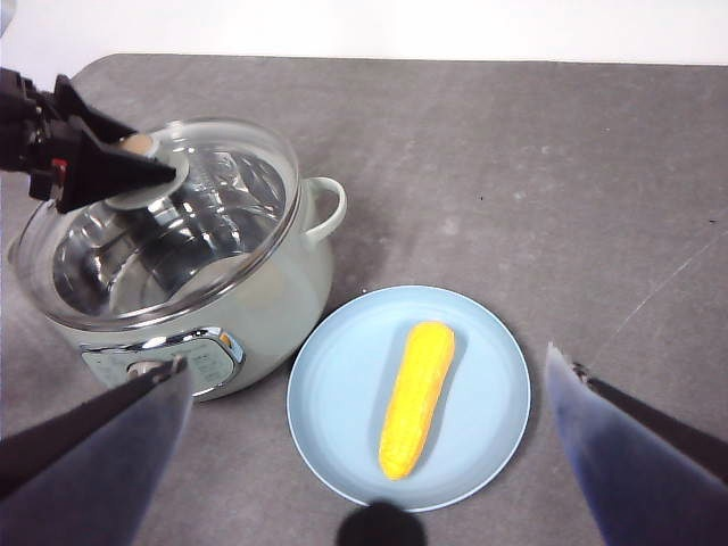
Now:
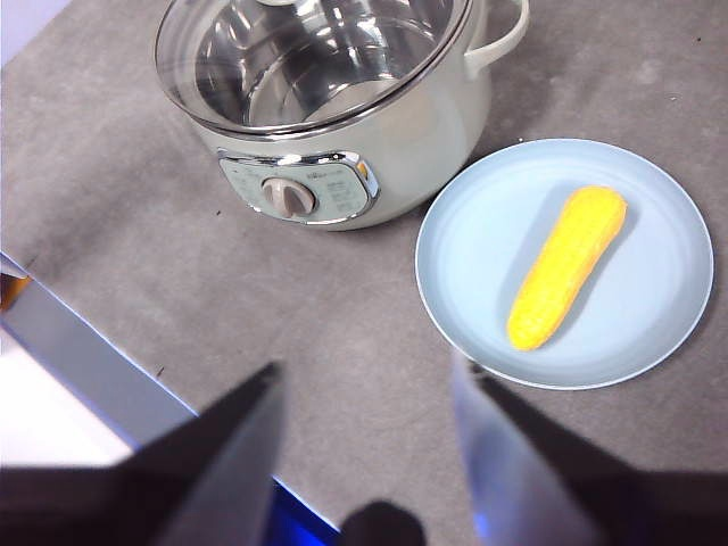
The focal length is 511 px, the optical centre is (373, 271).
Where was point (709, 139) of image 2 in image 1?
[505, 271]
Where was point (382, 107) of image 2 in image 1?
[238, 283]
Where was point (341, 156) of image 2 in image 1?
[204, 331]
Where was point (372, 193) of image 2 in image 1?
[238, 360]
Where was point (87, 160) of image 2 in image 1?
out of view
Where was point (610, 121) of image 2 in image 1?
[430, 267]
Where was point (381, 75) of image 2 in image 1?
[235, 251]
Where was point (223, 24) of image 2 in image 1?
[76, 229]
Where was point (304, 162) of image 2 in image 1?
[168, 342]
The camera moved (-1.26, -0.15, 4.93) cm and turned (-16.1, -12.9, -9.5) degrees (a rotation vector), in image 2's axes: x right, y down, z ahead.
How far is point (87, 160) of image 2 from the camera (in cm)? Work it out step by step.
In image 1: out of view, so can't triangulate
Estimated depth ≈ 57.9 cm
